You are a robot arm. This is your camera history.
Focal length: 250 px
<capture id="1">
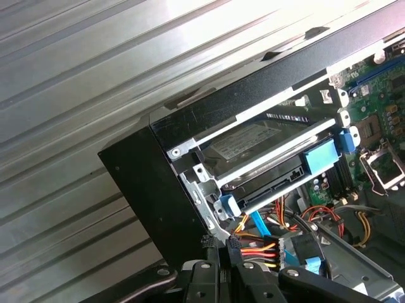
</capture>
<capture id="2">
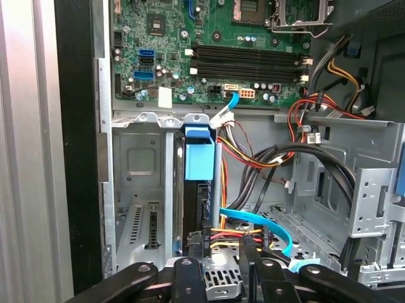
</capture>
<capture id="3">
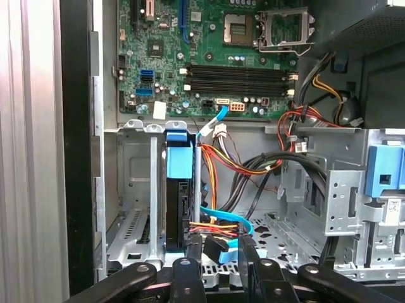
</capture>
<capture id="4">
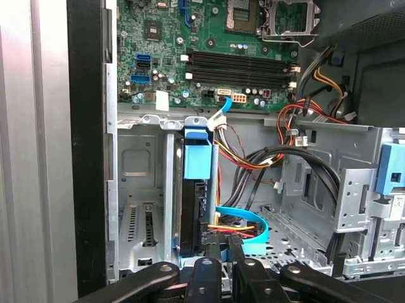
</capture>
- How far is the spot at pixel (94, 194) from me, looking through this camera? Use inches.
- Around 6.6 inches.
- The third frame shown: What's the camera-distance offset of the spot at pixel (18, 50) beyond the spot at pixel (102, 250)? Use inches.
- Around 5.3 inches.
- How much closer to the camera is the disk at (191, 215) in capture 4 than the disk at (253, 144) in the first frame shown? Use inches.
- 1.8 inches.
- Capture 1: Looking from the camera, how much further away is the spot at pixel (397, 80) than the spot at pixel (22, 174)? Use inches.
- Around 2.2 inches.
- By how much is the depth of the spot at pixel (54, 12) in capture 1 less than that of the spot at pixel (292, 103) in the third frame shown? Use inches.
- 2.9 inches.
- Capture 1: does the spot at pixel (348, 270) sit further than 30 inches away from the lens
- No.
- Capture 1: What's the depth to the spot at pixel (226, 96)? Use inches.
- Around 6.3 inches.
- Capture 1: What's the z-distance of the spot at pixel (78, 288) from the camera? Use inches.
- Around 14.0 inches.
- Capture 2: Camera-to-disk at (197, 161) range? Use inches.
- Around 7.3 inches.
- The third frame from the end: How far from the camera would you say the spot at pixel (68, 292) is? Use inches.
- Around 14.0 inches.
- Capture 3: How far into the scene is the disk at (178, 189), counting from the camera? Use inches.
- Around 8.7 inches.
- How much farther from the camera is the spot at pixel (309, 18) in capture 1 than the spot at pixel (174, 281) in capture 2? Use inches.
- 9.8 inches.
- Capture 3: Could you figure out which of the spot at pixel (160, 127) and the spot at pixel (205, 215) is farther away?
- The spot at pixel (205, 215).
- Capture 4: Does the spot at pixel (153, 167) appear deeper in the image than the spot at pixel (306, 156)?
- Yes.
